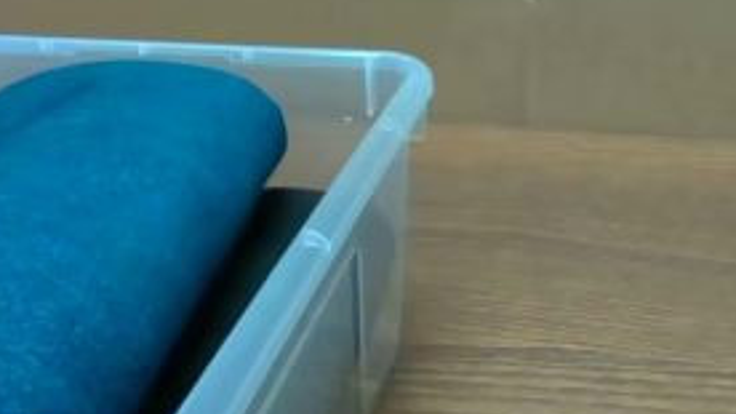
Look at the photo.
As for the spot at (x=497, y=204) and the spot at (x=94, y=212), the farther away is the spot at (x=497, y=204).
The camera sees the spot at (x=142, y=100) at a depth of 13 in.
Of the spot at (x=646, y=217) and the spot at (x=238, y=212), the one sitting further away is the spot at (x=646, y=217).
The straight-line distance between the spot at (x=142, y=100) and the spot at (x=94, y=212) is 3 in.
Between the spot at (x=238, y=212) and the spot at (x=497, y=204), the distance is 10 in.
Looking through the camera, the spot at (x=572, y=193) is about 21 in away.
